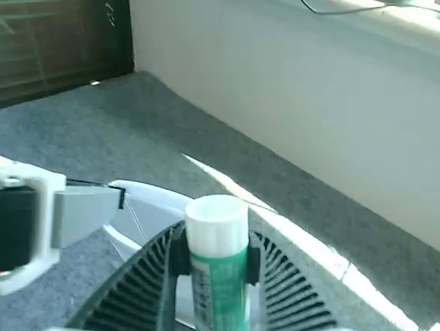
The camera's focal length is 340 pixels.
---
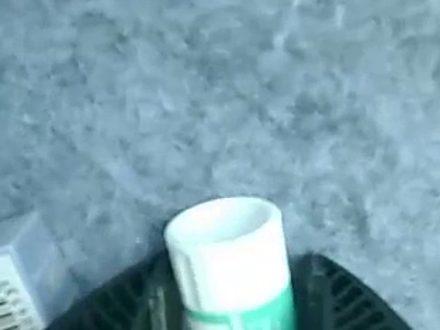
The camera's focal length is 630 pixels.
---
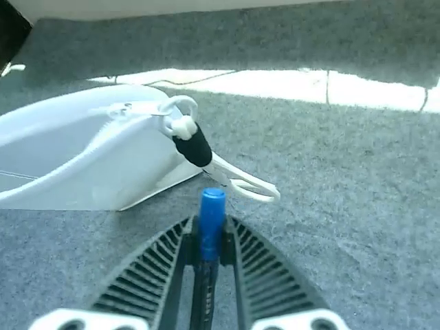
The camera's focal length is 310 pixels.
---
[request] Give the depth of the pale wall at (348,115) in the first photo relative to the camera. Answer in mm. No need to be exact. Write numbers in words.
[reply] four hundred seventy-three millimetres
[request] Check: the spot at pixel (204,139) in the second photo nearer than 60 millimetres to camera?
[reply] no
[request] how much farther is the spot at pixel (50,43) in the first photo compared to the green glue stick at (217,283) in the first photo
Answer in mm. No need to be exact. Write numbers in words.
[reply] five hundred thirty-two millimetres
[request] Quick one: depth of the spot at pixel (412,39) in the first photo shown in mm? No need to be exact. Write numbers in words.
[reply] three hundred forty-seven millimetres
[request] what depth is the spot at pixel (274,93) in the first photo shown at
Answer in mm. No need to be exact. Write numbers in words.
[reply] five hundred forty-six millimetres
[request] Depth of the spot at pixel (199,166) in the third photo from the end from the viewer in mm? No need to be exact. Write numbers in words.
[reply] five hundred fifty-two millimetres
